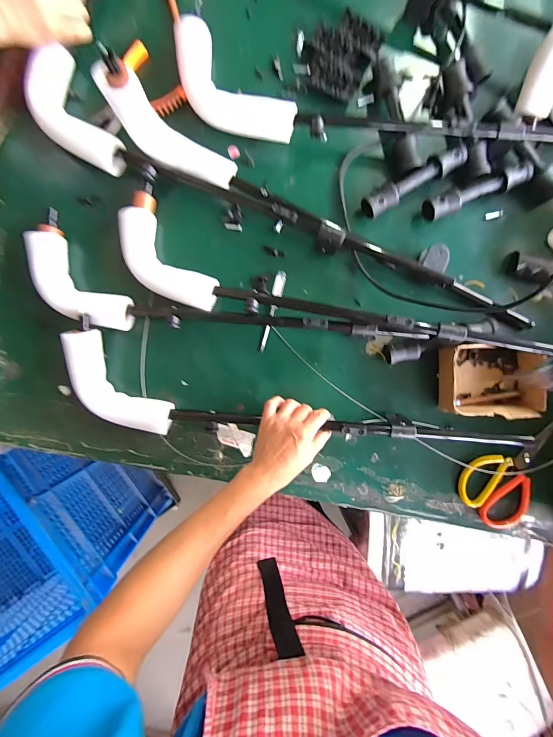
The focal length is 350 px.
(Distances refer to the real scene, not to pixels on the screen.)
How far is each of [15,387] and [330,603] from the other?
603 mm

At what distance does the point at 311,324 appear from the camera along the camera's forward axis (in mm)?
493

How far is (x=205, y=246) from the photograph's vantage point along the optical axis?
1.788 ft

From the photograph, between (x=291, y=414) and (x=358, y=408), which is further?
(x=358, y=408)

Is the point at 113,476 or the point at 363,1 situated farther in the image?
the point at 113,476

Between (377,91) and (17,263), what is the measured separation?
0.606 metres

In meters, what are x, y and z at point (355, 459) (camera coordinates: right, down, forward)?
(0.125, 0.144, 0.553)

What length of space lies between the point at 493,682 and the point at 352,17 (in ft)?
4.243

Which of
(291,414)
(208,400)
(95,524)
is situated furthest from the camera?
(95,524)

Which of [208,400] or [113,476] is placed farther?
[113,476]

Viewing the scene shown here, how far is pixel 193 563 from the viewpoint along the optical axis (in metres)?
0.380

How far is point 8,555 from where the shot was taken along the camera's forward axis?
1.178 m

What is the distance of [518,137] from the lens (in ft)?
1.641

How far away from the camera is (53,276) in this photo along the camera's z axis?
500 mm

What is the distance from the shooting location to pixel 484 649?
0.792m

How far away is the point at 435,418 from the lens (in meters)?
0.550

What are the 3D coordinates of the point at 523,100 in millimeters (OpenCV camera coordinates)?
(370, -402, 522)

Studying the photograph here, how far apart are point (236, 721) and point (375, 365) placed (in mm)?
442

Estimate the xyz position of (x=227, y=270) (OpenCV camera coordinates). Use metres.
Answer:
(-0.077, -0.153, 0.544)

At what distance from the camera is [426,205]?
0.531 metres

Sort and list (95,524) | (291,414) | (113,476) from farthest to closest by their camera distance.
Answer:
(113,476) → (95,524) → (291,414)

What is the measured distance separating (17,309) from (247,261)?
35.6cm

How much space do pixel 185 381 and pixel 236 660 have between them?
1.262ft
